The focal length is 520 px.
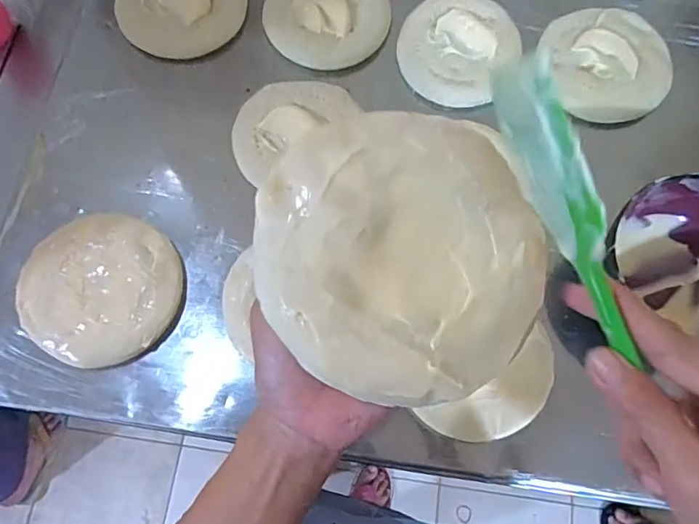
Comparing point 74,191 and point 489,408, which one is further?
point 74,191

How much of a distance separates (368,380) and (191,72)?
20.15 inches

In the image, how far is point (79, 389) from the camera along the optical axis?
1.658 ft

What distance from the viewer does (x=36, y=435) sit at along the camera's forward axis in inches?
45.85

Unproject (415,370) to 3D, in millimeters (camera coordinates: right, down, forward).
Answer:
(31, 51, 245)

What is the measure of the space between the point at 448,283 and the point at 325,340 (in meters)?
0.07

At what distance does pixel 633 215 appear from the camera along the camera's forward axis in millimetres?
523

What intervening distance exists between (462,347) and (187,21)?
54.6 cm

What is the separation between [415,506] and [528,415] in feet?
2.63

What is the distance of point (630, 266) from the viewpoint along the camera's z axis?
1.750ft

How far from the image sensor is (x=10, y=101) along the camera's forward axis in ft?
2.15

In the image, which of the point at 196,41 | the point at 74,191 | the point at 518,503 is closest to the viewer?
the point at 74,191

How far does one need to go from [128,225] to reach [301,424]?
36.0cm

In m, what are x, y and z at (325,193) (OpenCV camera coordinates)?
(-0.012, -0.032, 0.248)

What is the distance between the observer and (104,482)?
1190 millimetres

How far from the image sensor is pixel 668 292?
20.79 inches

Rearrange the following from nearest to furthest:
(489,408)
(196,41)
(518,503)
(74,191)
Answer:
(489,408), (74,191), (196,41), (518,503)

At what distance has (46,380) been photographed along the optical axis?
504 millimetres

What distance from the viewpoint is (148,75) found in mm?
612

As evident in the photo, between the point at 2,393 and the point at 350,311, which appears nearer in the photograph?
the point at 350,311

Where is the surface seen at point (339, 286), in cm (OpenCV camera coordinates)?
(-0.5, 1.1, 24.4)

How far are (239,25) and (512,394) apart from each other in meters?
0.52

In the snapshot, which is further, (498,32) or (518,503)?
(518,503)
